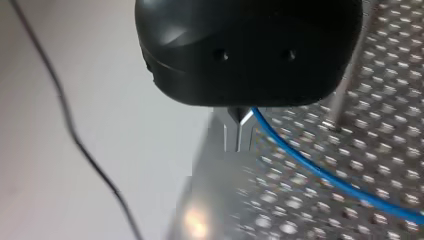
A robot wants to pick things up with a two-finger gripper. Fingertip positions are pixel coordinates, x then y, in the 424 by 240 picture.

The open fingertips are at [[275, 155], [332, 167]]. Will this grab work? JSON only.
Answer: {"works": false, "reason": "finger_hits_object"}

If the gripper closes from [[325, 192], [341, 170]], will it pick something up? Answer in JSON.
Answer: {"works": true}

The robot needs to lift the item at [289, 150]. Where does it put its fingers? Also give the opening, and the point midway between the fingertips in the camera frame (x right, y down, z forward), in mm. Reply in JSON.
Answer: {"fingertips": [[315, 190], [335, 162]], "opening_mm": 30, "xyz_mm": [89, 38, 245]}

